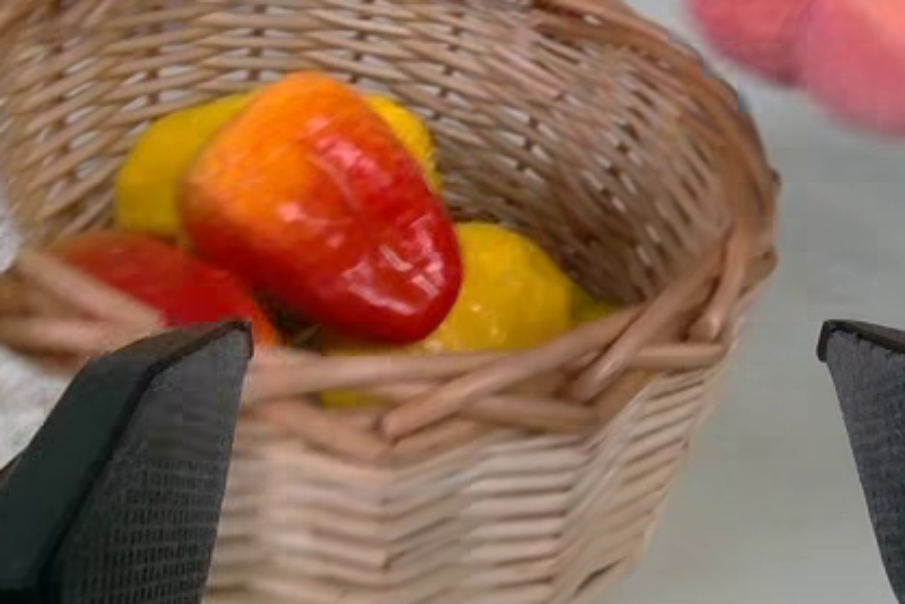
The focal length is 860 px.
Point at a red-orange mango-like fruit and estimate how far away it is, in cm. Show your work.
Position in the image: (326, 214)
Edges: (221, 129), (457, 295)
Size in the image = √((457 - 221)² + (295 - 129)²) = 289 px
True size ≈ 6.9 cm
Depth = focal length · true size / size in the image = 860 · 6.9 / 289 = 20.5 cm
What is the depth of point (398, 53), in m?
0.286
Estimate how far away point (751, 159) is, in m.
0.201
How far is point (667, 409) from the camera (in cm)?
16.6
